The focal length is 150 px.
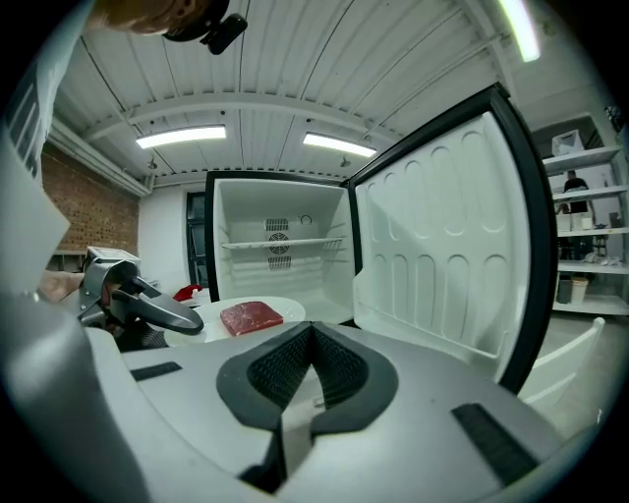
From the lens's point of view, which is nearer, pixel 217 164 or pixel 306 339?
pixel 306 339

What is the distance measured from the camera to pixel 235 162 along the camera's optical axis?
2.532m

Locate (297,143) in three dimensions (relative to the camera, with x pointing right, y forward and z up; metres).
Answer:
(-0.277, 2.261, 1.869)

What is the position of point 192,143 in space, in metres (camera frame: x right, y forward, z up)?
(-1.948, 1.678, 1.725)

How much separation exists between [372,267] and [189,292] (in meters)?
2.739

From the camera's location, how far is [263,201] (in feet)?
1.516

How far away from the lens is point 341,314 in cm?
45.3

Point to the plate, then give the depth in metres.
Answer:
(293,310), 0.218 metres

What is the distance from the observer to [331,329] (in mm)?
93

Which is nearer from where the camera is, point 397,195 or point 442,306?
point 442,306

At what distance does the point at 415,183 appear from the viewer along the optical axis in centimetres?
23.1

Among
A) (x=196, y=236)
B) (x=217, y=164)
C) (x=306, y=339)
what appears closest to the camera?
(x=306, y=339)

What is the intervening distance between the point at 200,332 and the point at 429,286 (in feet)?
1.183

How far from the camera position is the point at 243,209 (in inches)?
19.30

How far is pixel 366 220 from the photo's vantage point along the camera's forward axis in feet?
1.218

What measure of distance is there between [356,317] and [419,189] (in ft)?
1.087

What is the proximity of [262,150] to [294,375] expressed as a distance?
3.081 meters

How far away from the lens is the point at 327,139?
1776 millimetres
